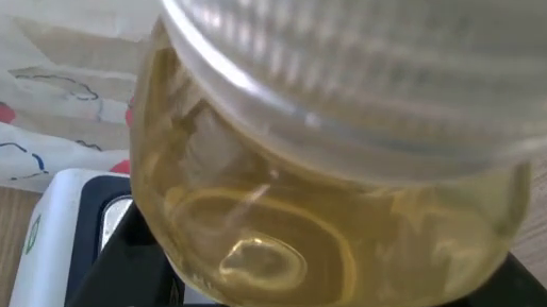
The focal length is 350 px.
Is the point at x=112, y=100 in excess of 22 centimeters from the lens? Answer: yes
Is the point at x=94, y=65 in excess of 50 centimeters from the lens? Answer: no
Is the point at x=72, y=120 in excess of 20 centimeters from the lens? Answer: yes
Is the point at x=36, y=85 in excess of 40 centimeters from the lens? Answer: no
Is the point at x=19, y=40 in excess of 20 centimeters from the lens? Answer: yes
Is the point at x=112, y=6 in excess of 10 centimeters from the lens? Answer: yes
